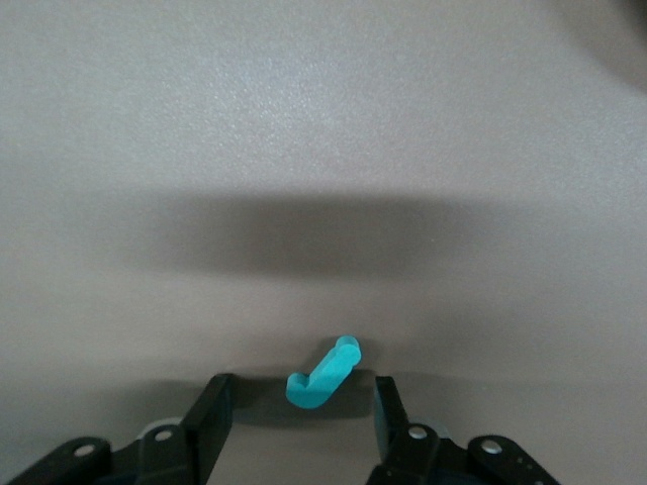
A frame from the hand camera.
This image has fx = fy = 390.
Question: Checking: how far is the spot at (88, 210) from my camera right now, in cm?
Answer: Depth: 14.0 cm.

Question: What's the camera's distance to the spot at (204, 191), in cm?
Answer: 14.0 cm, roughly.

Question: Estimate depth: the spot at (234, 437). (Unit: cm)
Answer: 15.9 cm or so.

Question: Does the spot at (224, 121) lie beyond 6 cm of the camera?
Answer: Yes.

